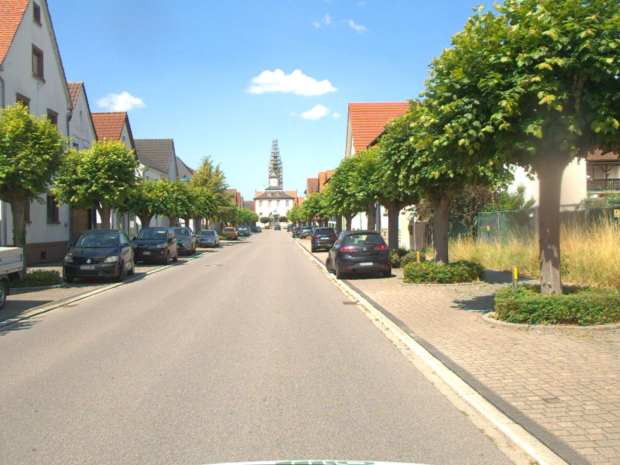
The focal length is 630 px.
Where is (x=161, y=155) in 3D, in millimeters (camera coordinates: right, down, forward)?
(-14002, -6877, 58391)

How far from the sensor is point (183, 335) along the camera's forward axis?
901 cm

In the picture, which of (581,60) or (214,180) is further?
(214,180)

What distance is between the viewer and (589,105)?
29.9 ft

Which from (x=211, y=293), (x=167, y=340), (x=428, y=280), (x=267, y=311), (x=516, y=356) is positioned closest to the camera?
(x=516, y=356)

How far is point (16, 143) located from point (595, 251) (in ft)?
48.8

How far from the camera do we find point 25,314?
11930 mm

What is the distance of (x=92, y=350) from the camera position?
8.13 meters

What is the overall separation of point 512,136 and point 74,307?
30.7 ft

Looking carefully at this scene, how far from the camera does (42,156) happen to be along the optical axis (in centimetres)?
1748

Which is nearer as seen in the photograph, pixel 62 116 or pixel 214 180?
pixel 62 116

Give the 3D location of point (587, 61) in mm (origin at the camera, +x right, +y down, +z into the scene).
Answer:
(3803, -2227, 8678)

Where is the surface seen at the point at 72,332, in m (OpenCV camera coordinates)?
(-3.69, 1.49, 9.63)

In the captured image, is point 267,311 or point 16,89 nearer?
point 267,311

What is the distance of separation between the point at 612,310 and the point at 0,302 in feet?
36.6

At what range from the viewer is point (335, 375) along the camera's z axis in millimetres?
6737

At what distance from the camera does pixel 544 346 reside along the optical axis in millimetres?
8020

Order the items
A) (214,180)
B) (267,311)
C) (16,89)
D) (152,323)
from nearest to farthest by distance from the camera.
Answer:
(152,323) → (267,311) → (16,89) → (214,180)

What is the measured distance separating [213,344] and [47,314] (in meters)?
5.42

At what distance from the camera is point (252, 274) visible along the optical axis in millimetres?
20925

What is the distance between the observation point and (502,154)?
31.3 ft

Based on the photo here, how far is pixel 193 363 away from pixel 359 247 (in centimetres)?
1240

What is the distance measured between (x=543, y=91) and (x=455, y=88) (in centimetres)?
143
